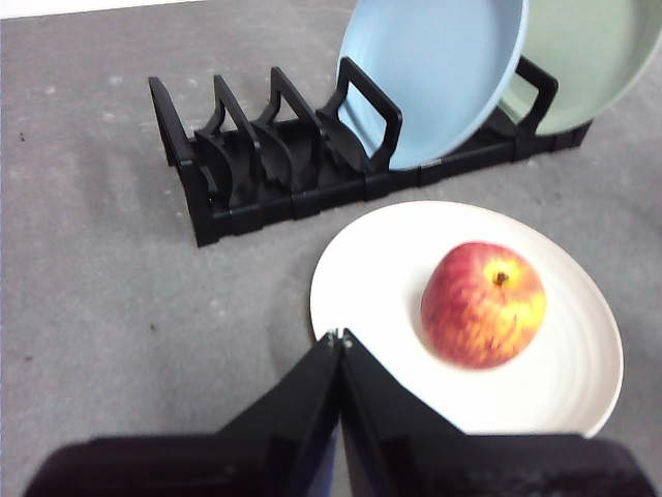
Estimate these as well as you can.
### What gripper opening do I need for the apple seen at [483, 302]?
about 0.068 metres

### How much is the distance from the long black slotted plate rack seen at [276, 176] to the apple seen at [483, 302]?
about 0.210 metres

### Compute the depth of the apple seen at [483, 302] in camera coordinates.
about 0.269 metres

